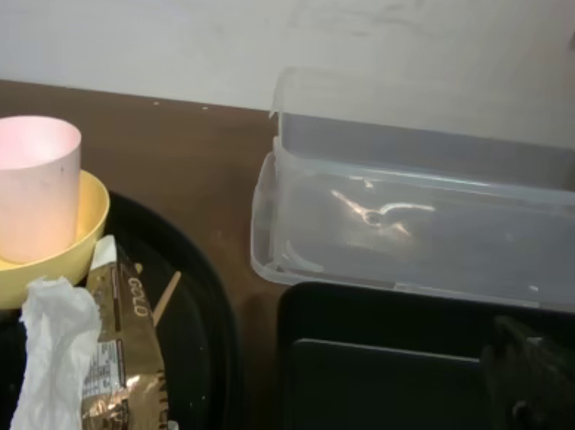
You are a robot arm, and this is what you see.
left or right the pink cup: left
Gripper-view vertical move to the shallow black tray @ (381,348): down
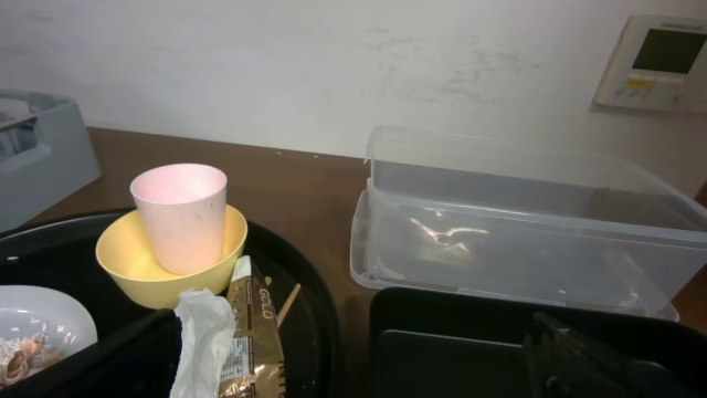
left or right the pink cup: left
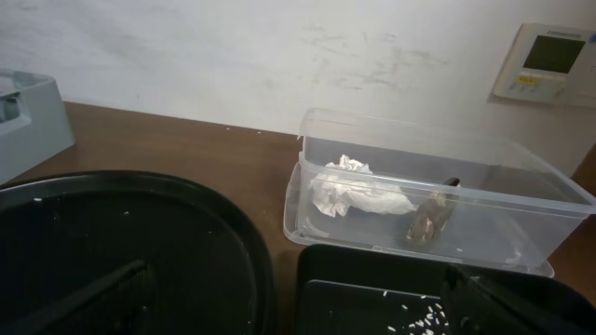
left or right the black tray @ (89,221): left
